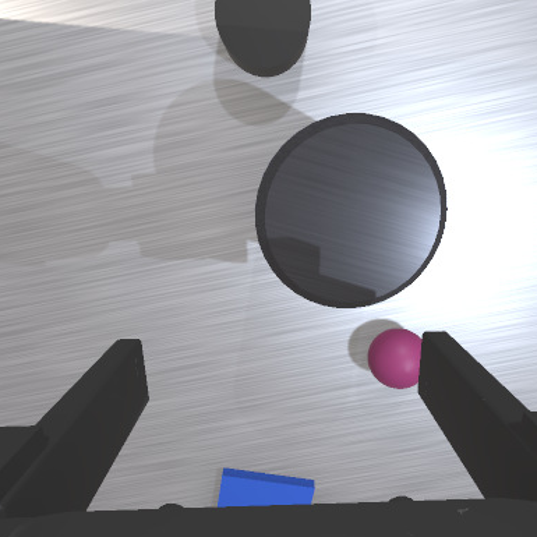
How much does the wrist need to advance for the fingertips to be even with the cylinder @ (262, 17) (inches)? Approx. 4.6 inches
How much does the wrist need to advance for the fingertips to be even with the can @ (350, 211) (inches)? Approx. 1.2 inches
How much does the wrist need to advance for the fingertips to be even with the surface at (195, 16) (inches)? Approx. 5.5 inches
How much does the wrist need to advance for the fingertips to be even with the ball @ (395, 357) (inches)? Approx. 4.1 inches
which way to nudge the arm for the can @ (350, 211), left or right Right
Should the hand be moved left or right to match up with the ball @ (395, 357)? Right
